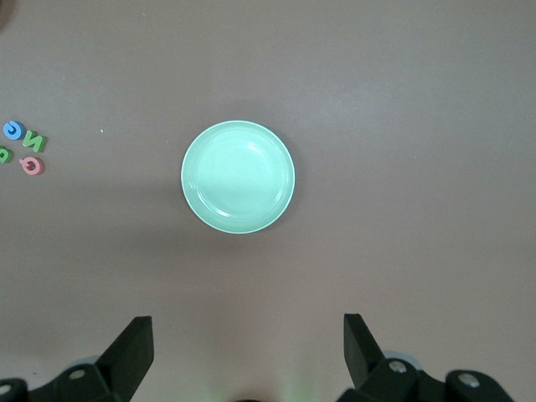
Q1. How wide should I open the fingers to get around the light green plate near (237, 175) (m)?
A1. approx. 0.198 m

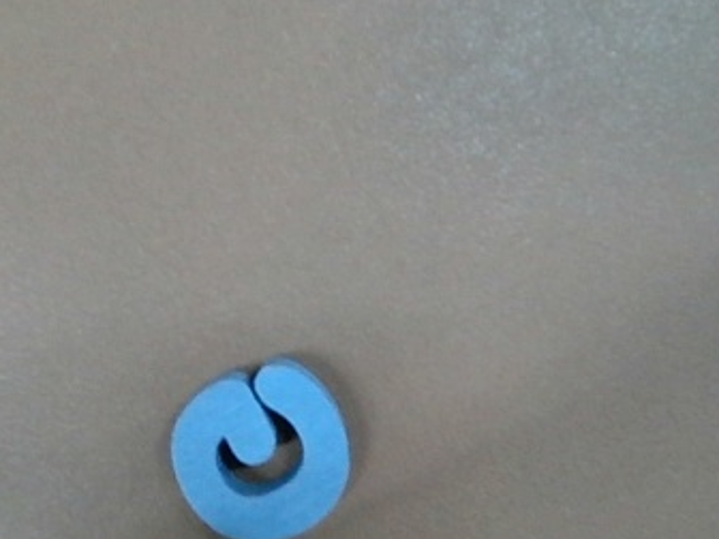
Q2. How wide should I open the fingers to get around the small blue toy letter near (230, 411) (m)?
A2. approx. 0.032 m

